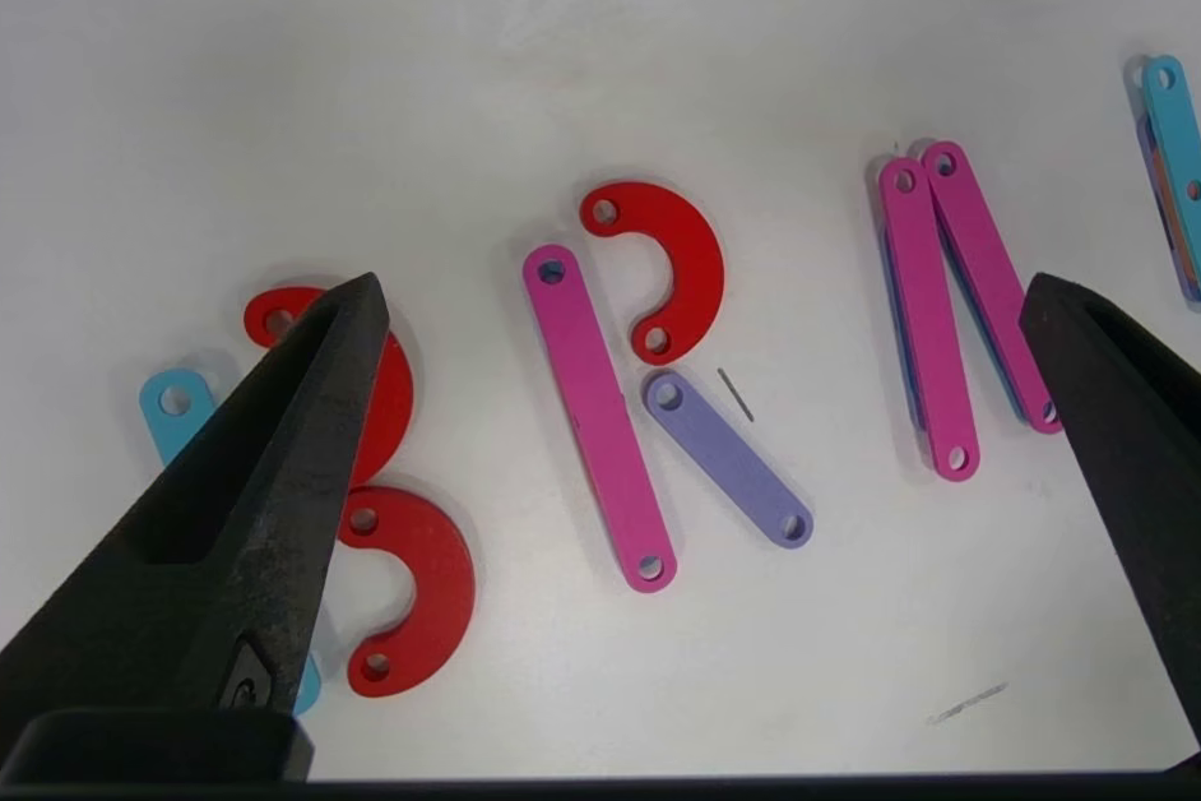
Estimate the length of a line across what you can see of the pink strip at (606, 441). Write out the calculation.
Actual size: about 13.2 cm
Endpoints: (542, 246), (656, 590)
Size in pixels = sqrt((656 - 542)^2 + (590 - 246)^2) = 362 px
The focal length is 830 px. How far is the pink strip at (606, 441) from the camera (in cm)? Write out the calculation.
Depth = focal length * actual size / size in pixels = 830 * 13.2 / 362 = 30.3 cm
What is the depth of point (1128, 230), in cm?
36.1
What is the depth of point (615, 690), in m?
0.31
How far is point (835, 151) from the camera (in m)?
0.33
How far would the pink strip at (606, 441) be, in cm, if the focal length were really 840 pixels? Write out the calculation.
Depth = focal length * actual size / size in pixels = 840 * 13.2 / 362 = 30.6 cm
